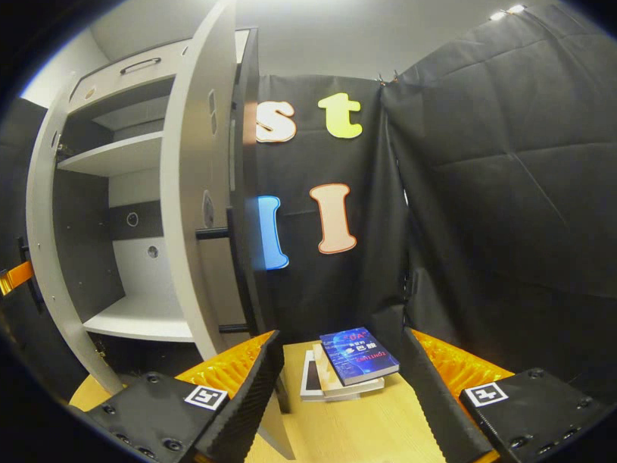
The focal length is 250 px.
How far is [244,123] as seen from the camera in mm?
347

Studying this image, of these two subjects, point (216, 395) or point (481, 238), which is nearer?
point (216, 395)

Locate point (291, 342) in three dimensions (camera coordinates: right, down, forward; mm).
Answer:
(-82, 516, 909)

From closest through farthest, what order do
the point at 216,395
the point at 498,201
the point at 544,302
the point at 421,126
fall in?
1. the point at 216,395
2. the point at 544,302
3. the point at 498,201
4. the point at 421,126

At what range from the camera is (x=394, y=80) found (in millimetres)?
844

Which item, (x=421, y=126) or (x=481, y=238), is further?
(x=421, y=126)

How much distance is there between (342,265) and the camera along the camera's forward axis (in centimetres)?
94.1

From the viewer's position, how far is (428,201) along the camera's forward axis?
78.1 cm

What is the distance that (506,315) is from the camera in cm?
47.6

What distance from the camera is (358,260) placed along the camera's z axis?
96.1 cm

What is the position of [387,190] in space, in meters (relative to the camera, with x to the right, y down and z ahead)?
(0.319, -0.190, 0.937)

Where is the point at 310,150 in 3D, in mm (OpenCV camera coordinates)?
(-1, -354, 896)

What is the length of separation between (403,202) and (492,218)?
1.370 feet

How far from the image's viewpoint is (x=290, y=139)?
87.6 cm

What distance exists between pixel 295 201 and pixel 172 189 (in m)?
0.743

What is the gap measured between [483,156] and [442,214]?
0.274 meters

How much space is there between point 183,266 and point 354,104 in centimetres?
105.6

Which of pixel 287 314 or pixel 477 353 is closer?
pixel 477 353

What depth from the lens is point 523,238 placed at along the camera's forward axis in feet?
1.400

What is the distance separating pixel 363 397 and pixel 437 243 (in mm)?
616

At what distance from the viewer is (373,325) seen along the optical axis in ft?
3.200

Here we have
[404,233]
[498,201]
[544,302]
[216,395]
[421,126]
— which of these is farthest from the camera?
[404,233]

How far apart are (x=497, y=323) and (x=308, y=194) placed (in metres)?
0.815
